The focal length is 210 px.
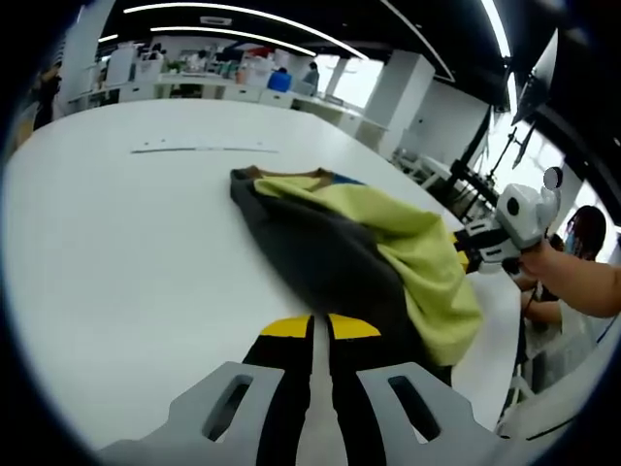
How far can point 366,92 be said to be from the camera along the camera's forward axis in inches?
164.51

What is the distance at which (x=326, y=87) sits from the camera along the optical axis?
16.510 feet

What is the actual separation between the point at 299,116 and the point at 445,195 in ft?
2.224

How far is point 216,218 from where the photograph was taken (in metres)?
0.190

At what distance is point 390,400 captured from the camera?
4.3 cm

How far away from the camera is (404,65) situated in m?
2.828

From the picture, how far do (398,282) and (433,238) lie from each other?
0.071m

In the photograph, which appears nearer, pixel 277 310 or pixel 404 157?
pixel 277 310

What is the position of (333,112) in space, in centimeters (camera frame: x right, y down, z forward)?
(20.2, -168.2, 262.6)

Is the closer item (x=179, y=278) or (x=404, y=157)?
(x=179, y=278)

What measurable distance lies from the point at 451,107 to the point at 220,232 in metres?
5.013

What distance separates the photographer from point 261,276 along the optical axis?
16.2cm

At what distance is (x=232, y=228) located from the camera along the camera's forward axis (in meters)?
0.189

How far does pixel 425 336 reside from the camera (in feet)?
0.449

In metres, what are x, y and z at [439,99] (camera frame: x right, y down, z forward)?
(2.688, -2.909, 3.370)

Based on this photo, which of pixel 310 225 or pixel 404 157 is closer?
pixel 310 225

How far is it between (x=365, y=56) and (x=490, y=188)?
5620mm

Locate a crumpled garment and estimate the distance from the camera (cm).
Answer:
(330, 243), 16.7 cm

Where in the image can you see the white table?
(116, 252)
